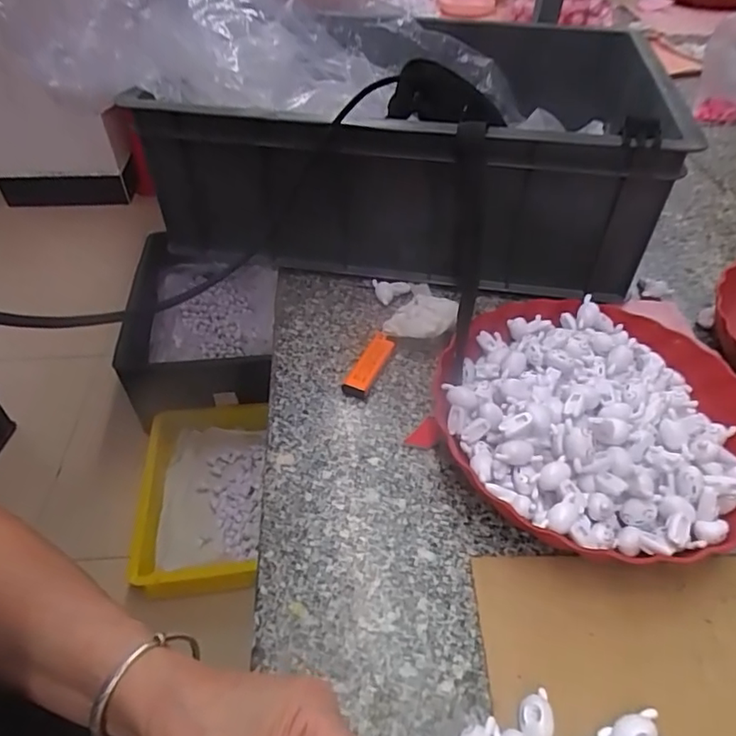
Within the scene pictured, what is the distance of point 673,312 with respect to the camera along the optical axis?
1.909ft

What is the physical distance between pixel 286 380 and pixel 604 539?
0.945 ft

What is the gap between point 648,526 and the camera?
379 mm

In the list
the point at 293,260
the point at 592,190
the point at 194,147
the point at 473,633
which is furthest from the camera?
the point at 293,260

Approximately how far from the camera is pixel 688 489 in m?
0.375

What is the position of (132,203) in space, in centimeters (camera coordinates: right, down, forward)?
(-95.8, -66.9, 229.1)

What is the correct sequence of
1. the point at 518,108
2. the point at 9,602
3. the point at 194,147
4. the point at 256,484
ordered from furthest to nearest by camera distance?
the point at 256,484 > the point at 518,108 > the point at 194,147 > the point at 9,602

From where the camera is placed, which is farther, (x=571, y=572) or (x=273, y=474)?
(x=273, y=474)

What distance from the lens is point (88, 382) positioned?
1551mm

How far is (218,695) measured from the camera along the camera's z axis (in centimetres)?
25.0

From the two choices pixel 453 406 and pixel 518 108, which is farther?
pixel 518 108

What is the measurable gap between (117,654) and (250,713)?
78 millimetres

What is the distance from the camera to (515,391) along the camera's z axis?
1.440ft

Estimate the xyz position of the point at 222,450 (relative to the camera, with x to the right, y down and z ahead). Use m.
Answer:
(-0.343, 0.194, 1.330)

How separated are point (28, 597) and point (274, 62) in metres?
0.503

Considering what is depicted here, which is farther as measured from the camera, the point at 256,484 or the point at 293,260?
the point at 256,484

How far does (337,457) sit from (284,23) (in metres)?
0.454

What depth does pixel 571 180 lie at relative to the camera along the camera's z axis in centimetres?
49.1

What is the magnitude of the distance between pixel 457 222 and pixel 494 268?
6.6 cm

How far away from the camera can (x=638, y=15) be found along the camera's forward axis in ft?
5.039

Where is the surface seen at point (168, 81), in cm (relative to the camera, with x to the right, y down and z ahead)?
(-19.6, -28.1, 55.2)

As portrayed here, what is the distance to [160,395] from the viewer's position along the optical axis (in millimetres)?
1287

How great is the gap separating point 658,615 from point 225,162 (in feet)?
1.718
